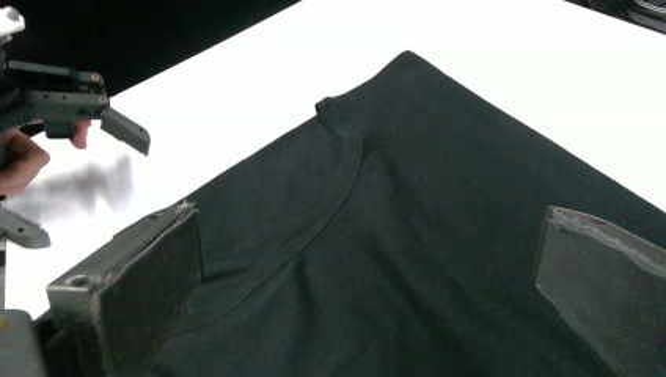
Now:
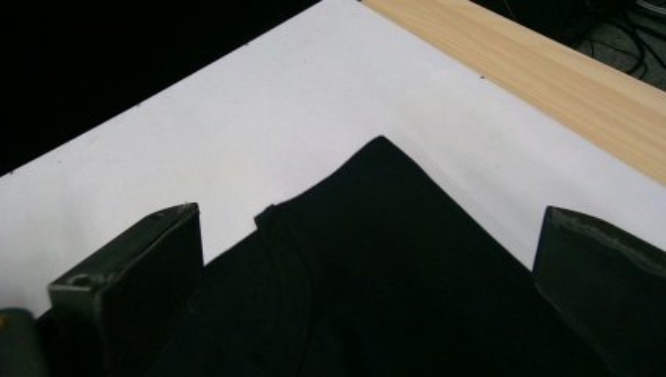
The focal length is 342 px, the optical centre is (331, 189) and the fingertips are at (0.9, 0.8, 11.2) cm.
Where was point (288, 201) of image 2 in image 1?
[339, 95]
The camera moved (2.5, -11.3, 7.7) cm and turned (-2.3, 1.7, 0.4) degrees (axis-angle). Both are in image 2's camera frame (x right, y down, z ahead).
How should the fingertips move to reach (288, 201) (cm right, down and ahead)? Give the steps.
In image 1: (339, 95)
Lens distortion: small
With the camera's turn undone = (339, 95) rotated by (2.3, -1.7, -0.4) degrees = (328, 80)
Parallax in y = 80 - 201 = -121 px
Pixels from centre = 80 - 189 = -109 px
Depth = (focal length * move down - pixels from centre * move ahead) / parallax = (342 * (-11.3) - (-109) * 7.7) / (-121) = (-3864.6 - (-839.3)) / (-121) = -3025.3 / (-121) = 25.0 cm
Right of the camera = (x - centre x) * depth / focal length = (288 - 331) * 25.0 / 342 = -3.1 cm
Down from the camera = (y - centre y) * depth / focal length = (201 - 189) * 25.0 / 342 = 0.9 cm
From the fingertips = (right, down, depth) - fingertips = (-3.1, 0.9, 25.0) - (0.9, 0.8, 11.2) = (-4.0, 0.1, 13.8) cm
Between the fingers? no
